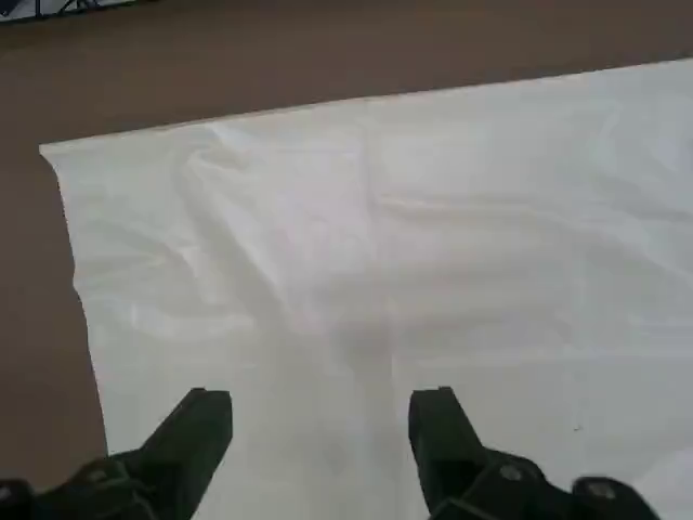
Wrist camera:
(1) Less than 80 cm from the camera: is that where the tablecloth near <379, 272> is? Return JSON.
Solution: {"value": true}
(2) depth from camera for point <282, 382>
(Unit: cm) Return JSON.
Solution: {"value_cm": 61.4}
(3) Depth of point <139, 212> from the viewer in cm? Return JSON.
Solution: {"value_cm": 60.7}
